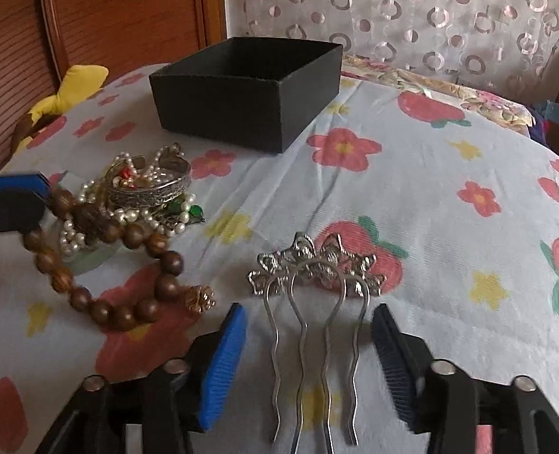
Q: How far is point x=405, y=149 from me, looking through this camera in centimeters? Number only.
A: 20.7
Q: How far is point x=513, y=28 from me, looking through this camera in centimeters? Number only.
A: 101.1
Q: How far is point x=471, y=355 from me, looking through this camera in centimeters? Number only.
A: 10.3
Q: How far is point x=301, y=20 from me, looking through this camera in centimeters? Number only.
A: 167.5
